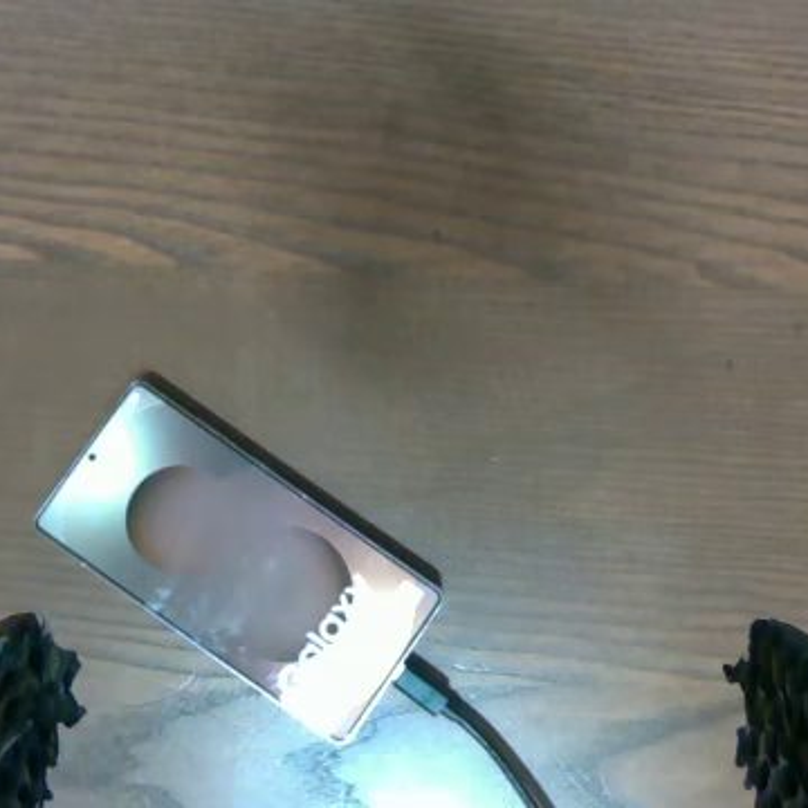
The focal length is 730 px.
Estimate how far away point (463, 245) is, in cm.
33.7
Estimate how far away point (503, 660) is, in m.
0.32
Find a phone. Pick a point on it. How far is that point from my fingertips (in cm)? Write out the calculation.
Where the fingertips would meet: at (412, 663), depth ≈ 9.5 cm
Phone: at (250, 562), depth ≈ 30.9 cm
Ahead = object depth − fingertip depth = 30.9 − 9.5 = 21.4 cm
Right of the fingertips ≈ -7.1 cm
Down from the fingertips ≈ 3.3 cm
Straight-line distance = √(ahead² + right² + down²) = √(21.4² + (-7.1)² + 3.3²) = 22.8 cm
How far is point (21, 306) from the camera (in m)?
0.33
